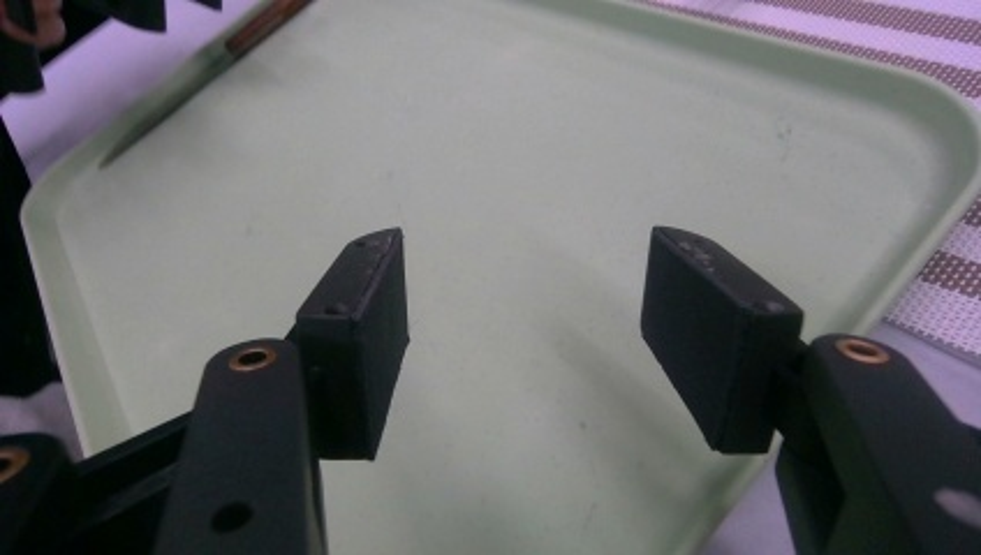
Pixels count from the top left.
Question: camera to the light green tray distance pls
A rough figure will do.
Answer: 20 centimeters.

